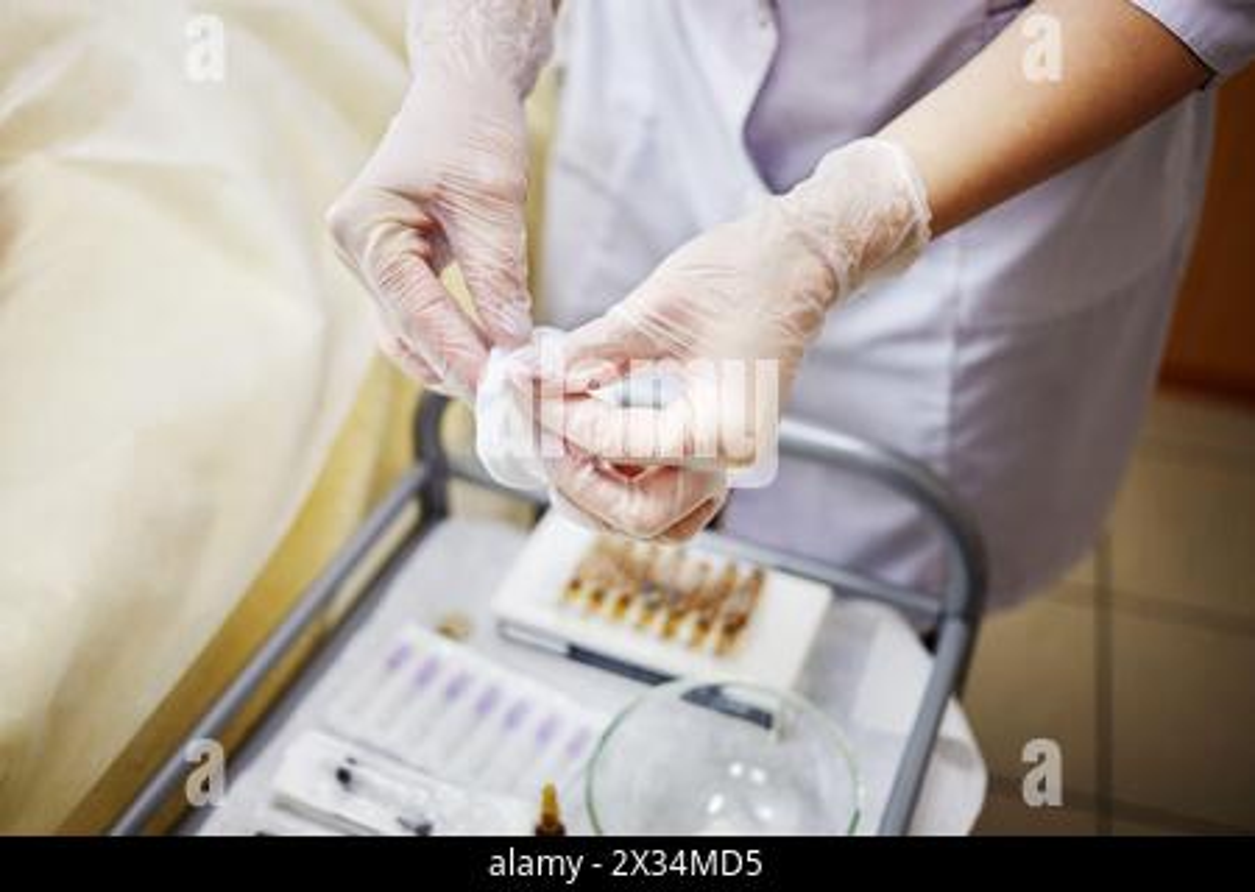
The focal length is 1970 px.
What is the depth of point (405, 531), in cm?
107.7
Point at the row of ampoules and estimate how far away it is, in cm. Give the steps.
Location: (667, 592)
Edges: (575, 572), (754, 609)
Apparent size = √((754 - 575)² + (609 - 572)²) = 183 px
Actual size ≈ 9.1 cm
Distance = focal length × actual size / apparent size = 1970 × 9.1 / 183 = 98.0 cm
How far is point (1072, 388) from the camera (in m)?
1.053
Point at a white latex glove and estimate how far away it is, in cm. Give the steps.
Location: (734, 324)
Edges: (561, 491), (907, 157)
Apparent size = √((907 - 561)² + (491 - 157)²) = 481 px
Actual size ≈ 18.8 cm
Distance = focal length × actual size / apparent size = 1970 × 18.8 / 481 = 77.0 cm
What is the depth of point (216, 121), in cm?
98.4
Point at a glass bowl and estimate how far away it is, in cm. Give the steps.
Location: (723, 765)
Edges: (589, 762), (857, 770)
Apparent size = √((857 - 589)² + (770 - 762)²) = 268 px
Actual size ≈ 12.5 cm
Distance = focal length × actual size / apparent size = 1970 × 12.5 / 268 = 91.9 cm
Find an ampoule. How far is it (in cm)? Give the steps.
Location: (740, 609)
Edges: (720, 653), (759, 567)
Apparent size = √((759 - 720)² + (653 - 567)²) = 94 px
Actual size ≈ 4.7 cm
Distance = focal length × actual size / apparent size = 1970 × 4.7 / 94 = 98.5 cm
